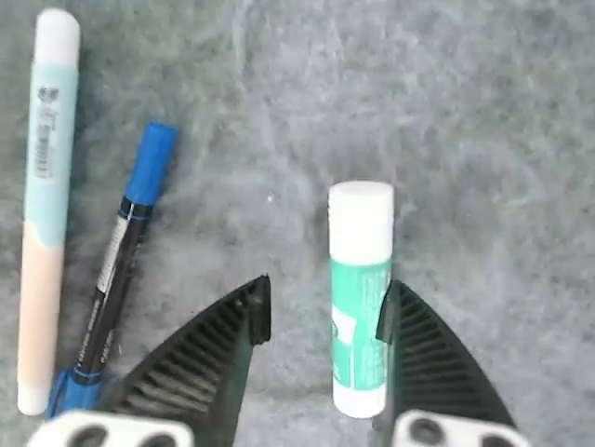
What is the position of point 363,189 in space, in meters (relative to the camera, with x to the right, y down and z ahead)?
(0.018, -0.011, 0.130)

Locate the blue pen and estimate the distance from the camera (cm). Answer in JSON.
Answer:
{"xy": [121, 269], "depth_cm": 14.4}

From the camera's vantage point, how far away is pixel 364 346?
0.14 metres

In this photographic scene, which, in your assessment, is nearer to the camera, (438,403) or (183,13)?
(438,403)

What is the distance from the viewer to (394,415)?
0.265 ft

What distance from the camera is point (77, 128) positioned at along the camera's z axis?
0.14m

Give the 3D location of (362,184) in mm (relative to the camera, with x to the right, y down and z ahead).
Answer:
(18, -13, 135)

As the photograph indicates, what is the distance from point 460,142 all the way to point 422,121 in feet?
0.05

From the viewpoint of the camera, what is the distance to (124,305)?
15.7 cm

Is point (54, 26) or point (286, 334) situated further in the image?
point (286, 334)

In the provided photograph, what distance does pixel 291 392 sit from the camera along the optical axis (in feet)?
0.54

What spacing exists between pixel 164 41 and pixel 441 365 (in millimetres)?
125

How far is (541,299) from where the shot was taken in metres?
0.15

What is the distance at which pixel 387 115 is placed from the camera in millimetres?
134

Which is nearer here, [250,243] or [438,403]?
[438,403]

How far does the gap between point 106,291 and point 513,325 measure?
0.472 feet

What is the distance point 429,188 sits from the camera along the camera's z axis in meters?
0.14

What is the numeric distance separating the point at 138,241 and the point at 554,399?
162 mm
